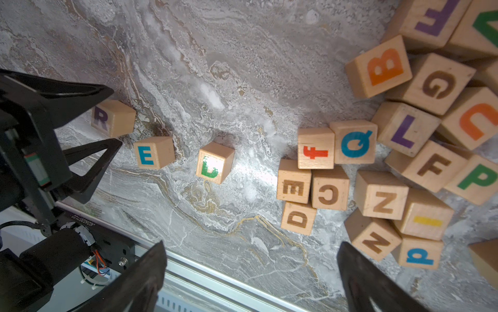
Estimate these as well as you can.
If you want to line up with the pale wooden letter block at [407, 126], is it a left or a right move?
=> right
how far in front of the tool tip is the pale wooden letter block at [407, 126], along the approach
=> 6.2 cm
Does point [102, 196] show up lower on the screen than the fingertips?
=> no
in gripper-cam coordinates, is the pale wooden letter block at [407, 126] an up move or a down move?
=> up
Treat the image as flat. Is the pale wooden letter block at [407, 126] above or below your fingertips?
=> above
